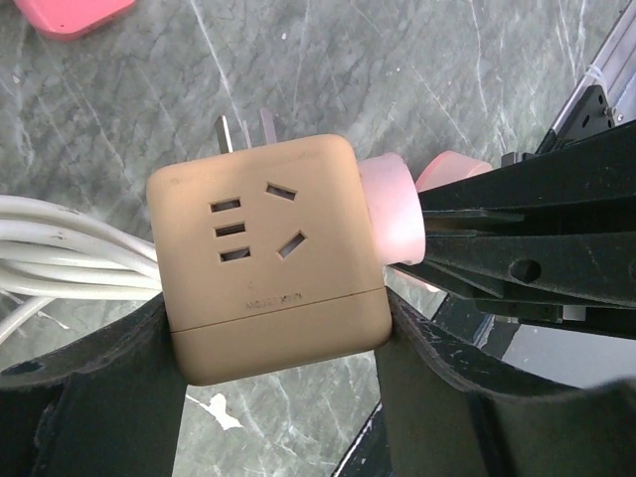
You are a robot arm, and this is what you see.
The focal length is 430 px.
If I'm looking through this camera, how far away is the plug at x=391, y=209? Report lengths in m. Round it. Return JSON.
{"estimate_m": 0.12}
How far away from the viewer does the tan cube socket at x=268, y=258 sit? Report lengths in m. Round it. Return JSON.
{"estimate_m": 0.11}
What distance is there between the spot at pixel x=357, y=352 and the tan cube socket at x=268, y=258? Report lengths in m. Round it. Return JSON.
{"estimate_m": 0.03}
